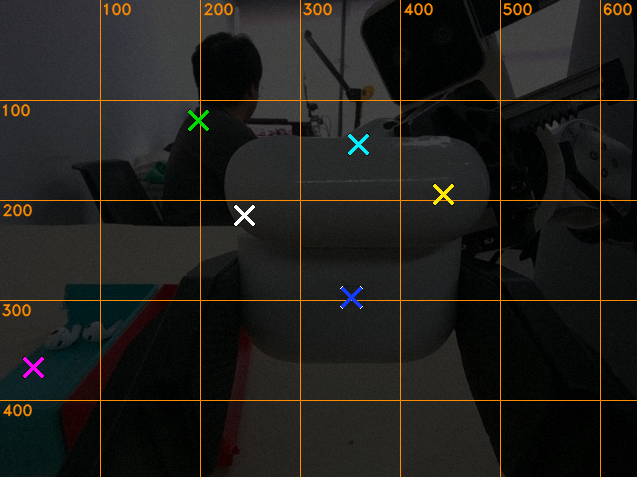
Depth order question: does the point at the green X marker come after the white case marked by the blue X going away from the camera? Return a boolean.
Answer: true
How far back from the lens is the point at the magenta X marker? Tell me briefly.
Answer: Somewhere near 28.1 centimeters.
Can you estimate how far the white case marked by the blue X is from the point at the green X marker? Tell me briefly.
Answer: I'd say 105.6 centimeters.
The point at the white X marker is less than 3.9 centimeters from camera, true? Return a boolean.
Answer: false
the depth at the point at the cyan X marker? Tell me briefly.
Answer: The camera is 8.0 centimeters from the point at the cyan X marker.
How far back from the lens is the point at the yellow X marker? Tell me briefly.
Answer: 7.4 centimeters, roughly.
